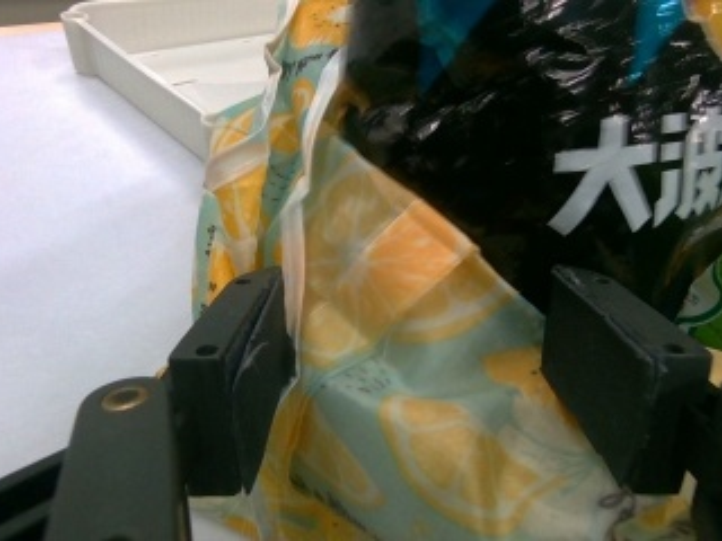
Depth order question: does the spot at (x=389, y=224) come after the spot at (x=222, y=39) going away from the camera? Answer yes or no.
no
How far would I have to move to get from the spot at (x=256, y=375) to the spot at (x=630, y=503) in a straight line? [mm] Number only.
64
Tell me the distance from the camera to the spot at (x=41, y=415). [mm] Number only.
168
